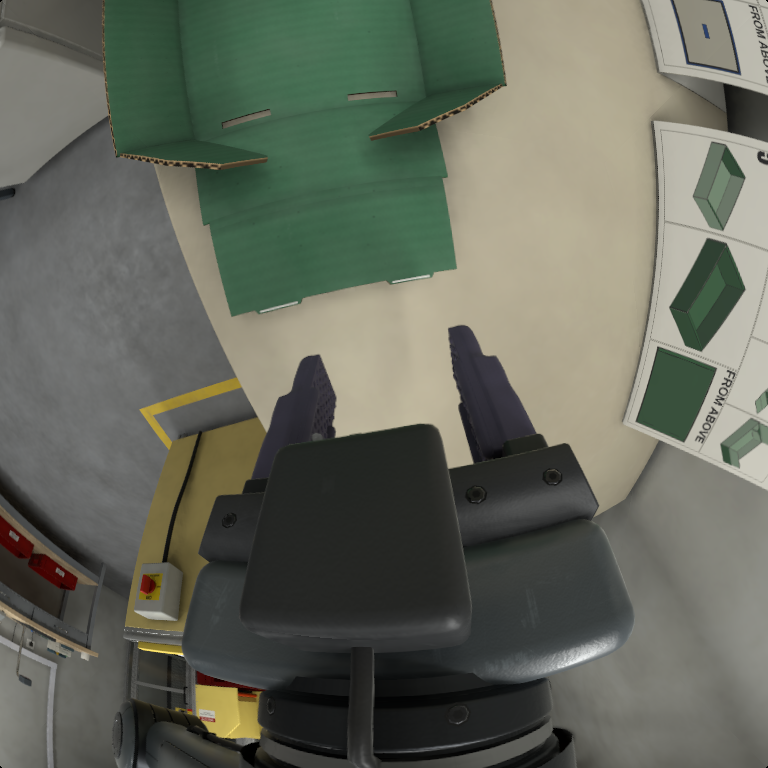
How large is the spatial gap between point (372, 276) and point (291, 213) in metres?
0.06

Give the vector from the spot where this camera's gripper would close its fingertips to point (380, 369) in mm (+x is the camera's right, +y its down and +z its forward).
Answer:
(-5, -3, 115)

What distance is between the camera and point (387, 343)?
0.855ft

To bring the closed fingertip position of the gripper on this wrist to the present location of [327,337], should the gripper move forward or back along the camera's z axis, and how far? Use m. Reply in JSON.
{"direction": "forward", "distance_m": 0.089}

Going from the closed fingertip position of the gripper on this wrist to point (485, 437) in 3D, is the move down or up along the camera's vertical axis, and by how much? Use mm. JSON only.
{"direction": "down", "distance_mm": 25}

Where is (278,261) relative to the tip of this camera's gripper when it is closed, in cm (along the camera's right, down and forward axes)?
(-6.4, -6.2, 1.8)

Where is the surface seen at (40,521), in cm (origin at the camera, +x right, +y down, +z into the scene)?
(-284.6, 113.9, 143.4)

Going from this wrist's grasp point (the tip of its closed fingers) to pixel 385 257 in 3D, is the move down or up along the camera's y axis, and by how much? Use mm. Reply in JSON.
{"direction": "up", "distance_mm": 66}

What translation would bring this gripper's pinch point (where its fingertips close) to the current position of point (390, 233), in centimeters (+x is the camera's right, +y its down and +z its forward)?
(0.2, -8.0, 2.3)

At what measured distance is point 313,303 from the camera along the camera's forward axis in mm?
229

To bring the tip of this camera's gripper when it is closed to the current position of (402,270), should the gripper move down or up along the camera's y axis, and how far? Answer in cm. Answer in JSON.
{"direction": "up", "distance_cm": 5.9}

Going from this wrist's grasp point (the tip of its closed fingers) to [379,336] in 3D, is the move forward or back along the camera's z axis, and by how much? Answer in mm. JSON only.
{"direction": "forward", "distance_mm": 98}

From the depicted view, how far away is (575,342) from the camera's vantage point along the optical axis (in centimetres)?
30.3

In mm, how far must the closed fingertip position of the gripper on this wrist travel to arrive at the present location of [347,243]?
80

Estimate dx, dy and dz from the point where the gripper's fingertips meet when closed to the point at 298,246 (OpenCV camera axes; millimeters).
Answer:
(-52, -71, 17)

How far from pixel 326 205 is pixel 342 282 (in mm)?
49

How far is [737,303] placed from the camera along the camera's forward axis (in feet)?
0.63

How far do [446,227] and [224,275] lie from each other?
0.455 ft

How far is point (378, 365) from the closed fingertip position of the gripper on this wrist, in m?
0.11

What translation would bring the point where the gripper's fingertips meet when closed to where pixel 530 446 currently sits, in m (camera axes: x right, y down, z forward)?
(0.037, 0.026, -0.077)
